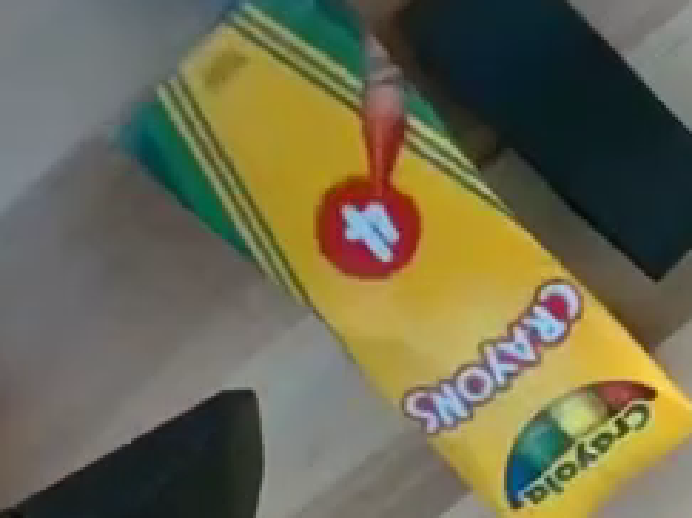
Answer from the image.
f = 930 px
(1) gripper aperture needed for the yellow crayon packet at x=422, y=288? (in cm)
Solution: 3.2 centimetres
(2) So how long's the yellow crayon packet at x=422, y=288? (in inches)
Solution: 3.7 inches
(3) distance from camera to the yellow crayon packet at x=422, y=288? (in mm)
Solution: 137 millimetres
